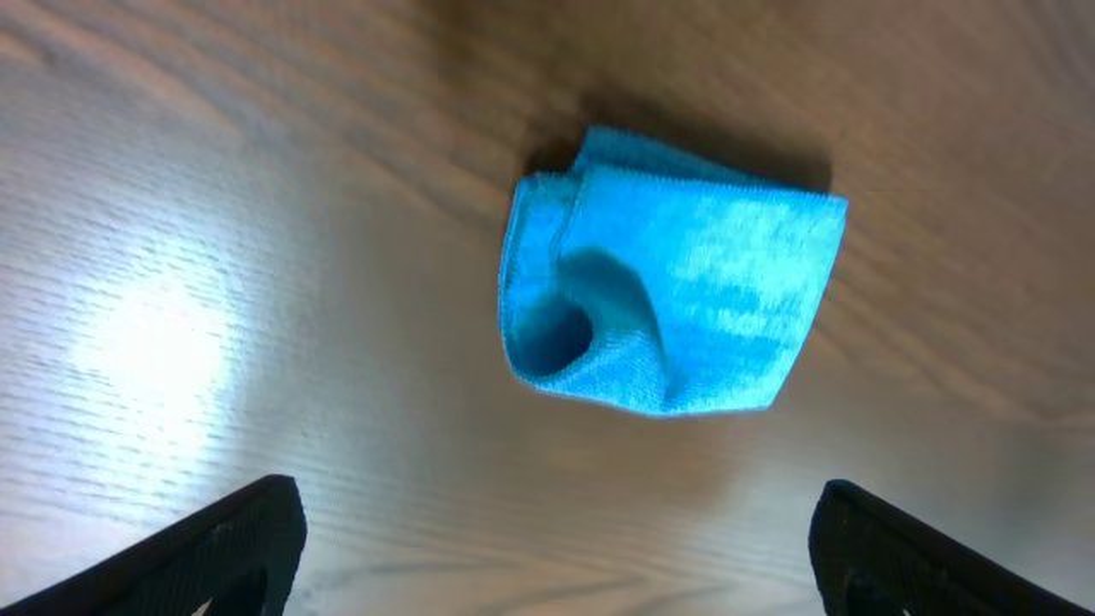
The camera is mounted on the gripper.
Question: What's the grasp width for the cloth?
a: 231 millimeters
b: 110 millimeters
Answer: b: 110 millimeters

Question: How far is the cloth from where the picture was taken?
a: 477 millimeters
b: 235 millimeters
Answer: b: 235 millimeters

